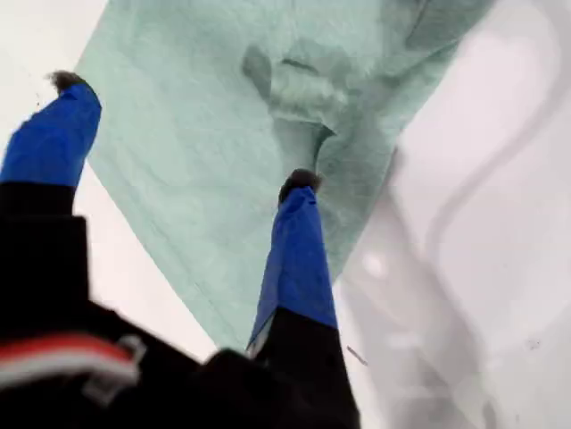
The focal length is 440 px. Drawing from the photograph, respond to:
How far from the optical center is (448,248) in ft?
0.81

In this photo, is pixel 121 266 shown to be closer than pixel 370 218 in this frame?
No

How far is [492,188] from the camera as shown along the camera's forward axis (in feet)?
0.75

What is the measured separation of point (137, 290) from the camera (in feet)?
1.23

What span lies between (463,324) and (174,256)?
0.691 feet

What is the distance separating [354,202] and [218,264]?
0.388 ft

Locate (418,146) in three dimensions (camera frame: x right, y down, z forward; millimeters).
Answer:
(74, -37, 237)

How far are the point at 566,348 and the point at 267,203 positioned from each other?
0.18 meters

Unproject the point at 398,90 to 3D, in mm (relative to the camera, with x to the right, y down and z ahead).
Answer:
(60, -64, 228)

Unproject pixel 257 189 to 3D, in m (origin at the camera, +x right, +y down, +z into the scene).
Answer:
(-0.017, -0.016, 0.286)

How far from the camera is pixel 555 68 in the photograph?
20.0 cm

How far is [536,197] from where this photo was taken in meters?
0.22

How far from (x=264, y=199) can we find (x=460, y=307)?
0.13 meters

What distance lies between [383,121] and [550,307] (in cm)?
13.1

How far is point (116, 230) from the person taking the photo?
1.209 feet

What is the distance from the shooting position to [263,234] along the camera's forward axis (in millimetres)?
295

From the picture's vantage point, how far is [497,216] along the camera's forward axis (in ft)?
0.76

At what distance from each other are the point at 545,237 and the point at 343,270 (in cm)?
11.1

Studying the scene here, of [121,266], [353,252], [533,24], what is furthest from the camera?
[121,266]

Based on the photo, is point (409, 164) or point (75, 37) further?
point (75, 37)

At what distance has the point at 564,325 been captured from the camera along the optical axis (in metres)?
0.23

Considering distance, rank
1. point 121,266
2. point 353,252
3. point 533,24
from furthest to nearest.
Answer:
point 121,266 → point 353,252 → point 533,24
